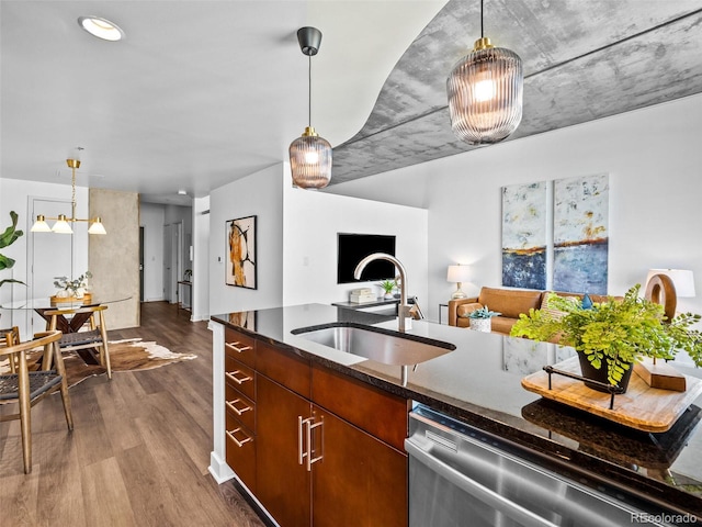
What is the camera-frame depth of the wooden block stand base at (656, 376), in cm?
81.6
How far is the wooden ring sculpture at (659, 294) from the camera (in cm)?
82.2
